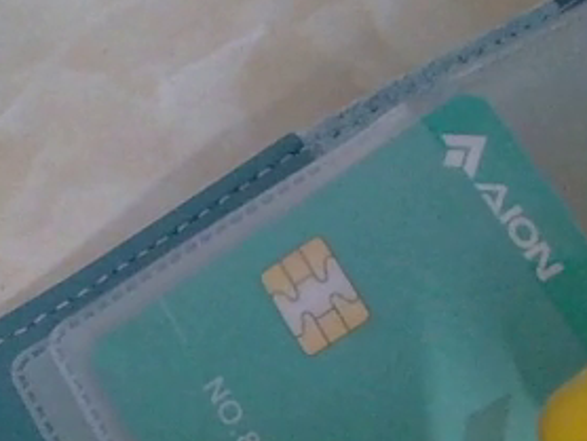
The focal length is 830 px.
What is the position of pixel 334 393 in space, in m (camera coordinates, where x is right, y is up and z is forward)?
(0.004, -0.018, 0.086)

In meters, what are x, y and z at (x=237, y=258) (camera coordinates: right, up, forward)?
(-0.006, -0.004, 0.092)

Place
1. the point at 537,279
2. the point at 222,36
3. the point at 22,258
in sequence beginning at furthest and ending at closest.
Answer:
1. the point at 222,36
2. the point at 22,258
3. the point at 537,279

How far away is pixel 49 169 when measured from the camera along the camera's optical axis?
111 mm

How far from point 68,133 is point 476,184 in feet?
0.186

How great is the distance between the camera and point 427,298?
87 mm

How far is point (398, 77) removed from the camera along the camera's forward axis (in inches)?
5.23

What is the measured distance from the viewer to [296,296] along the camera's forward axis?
8.9 cm

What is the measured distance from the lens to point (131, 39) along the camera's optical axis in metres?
0.123

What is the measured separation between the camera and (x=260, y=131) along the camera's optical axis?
12.2 centimetres

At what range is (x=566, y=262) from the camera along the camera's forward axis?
8.5 centimetres

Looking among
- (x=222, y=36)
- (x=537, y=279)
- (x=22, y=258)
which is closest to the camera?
(x=537, y=279)

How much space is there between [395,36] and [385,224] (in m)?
0.055

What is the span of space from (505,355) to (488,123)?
24 millimetres

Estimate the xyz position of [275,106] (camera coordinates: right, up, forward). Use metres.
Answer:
(-0.003, 0.016, 0.125)

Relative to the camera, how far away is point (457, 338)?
0.281 ft

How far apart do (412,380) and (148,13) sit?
7.0 centimetres

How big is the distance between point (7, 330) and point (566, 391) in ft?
0.211

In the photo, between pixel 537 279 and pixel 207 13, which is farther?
pixel 207 13

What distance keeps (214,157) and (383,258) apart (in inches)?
1.53

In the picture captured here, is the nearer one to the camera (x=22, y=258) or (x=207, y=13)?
(x=22, y=258)

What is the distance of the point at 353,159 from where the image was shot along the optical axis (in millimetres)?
91

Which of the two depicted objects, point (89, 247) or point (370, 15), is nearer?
point (89, 247)
